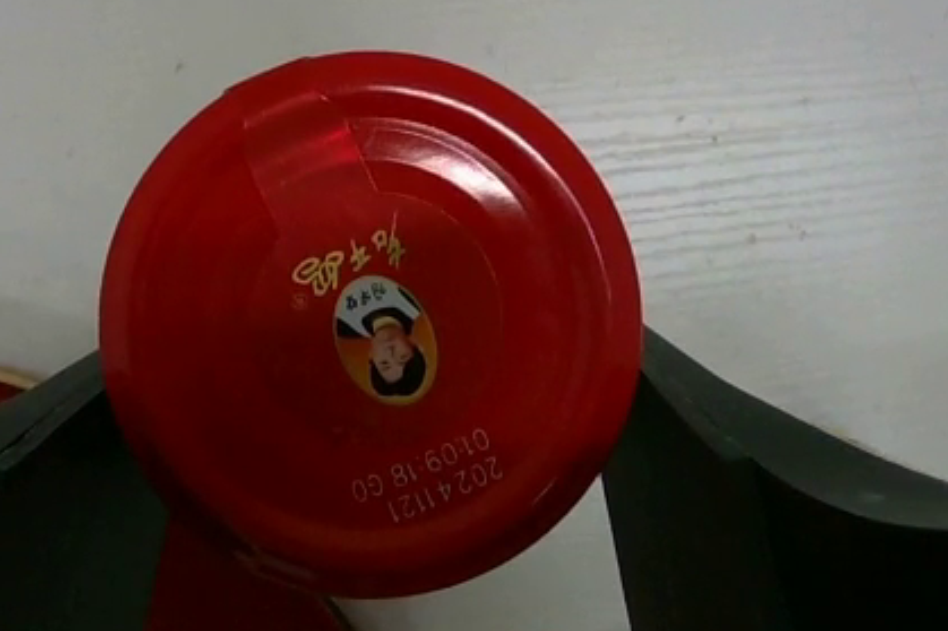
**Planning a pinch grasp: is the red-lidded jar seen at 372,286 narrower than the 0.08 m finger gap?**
Yes.

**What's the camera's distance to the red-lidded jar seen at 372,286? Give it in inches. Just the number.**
4.2

